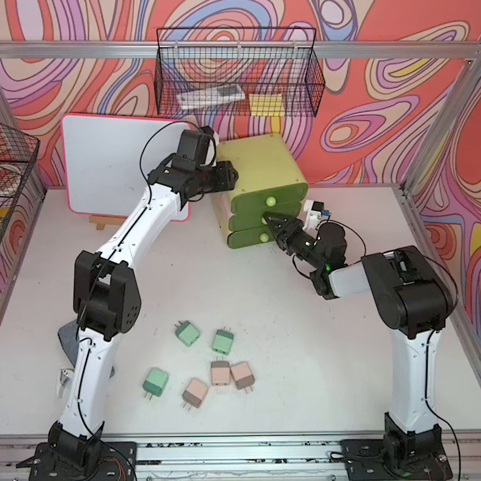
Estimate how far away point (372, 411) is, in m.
0.82
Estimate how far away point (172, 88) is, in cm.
101.5
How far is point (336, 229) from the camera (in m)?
0.84
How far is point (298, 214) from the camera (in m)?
1.02
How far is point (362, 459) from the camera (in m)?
0.75
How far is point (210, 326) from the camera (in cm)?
92.5
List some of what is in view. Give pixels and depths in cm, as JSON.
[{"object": "yellow sponge in back basket", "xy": [274, 103], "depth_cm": 92.7}, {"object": "grey remote in back basket", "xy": [211, 96], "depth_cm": 90.5}]
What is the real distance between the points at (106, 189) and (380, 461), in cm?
87.8
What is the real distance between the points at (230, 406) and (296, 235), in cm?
41.0
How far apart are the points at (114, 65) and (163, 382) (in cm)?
76.1
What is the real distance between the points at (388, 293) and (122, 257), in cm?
41.1
